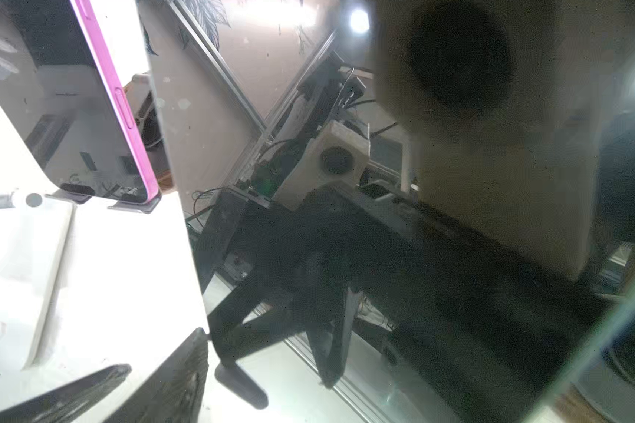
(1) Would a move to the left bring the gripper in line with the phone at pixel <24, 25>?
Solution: yes
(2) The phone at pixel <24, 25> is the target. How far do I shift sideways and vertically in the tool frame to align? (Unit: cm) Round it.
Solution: 11 to the left and 10 up
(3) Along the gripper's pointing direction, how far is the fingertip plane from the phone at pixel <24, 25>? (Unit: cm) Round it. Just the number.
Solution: 5
